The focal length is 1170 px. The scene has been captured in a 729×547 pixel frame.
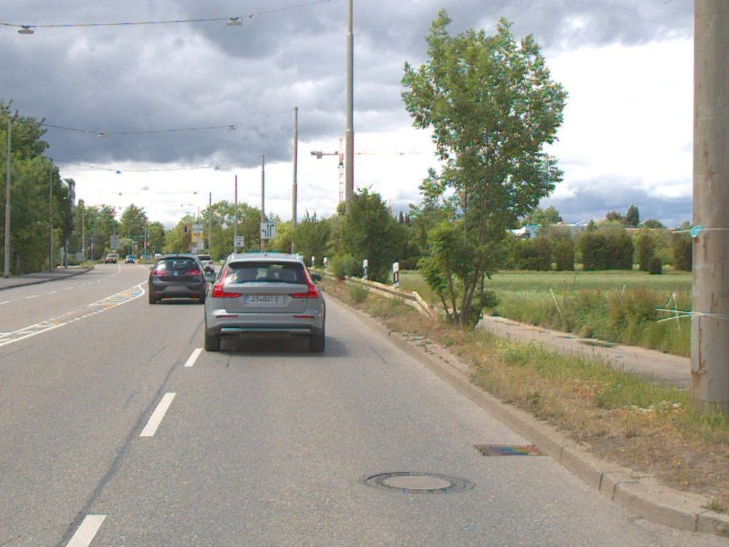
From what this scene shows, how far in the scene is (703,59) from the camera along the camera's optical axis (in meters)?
9.21

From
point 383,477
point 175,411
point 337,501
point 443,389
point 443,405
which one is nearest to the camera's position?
point 337,501

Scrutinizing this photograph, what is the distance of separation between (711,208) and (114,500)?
498 centimetres

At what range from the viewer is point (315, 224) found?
68.5 m

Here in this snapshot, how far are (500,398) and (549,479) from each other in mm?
3658

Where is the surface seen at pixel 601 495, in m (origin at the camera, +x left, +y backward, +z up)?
(-1.54, -7.81, -1.38)

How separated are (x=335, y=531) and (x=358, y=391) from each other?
6632mm

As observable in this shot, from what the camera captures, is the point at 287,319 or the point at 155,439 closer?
the point at 155,439

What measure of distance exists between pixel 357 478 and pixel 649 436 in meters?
2.17

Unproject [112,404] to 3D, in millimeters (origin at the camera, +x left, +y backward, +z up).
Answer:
(2580, -11883, -1278)

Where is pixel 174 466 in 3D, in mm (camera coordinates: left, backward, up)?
(1398, -8595, -1356)

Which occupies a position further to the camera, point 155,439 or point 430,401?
point 430,401

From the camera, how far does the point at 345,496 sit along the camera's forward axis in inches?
301

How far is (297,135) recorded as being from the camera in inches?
3044

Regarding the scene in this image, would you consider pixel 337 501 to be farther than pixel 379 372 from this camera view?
No

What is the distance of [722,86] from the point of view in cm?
918

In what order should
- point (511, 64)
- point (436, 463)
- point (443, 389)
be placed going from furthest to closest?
point (511, 64)
point (443, 389)
point (436, 463)

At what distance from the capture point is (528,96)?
64.0 feet

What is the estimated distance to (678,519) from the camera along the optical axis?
710cm

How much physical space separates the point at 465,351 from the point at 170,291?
1912cm

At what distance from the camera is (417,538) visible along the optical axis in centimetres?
657

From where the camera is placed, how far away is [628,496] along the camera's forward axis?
7.51 m

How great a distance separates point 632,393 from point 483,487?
305cm
